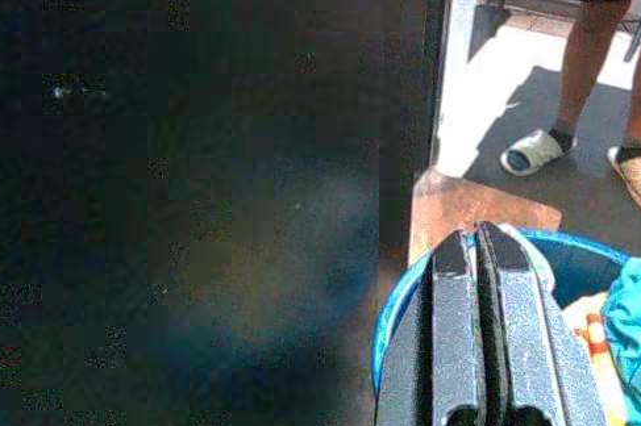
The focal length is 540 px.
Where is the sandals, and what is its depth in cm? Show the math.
Position in the image: (537, 149)
Edge pixels: (528, 135), (545, 165)
Apparent size = √((545 - 528)² + (165 - 135)²) = 34 px
Actual size ≈ 10.1 cm
Depth = focal length × actual size / apparent size = 540 × 10.1 / 34 = 160.4 cm
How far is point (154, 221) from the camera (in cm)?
20.0
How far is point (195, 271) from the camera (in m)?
0.234
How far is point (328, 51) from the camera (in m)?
0.298
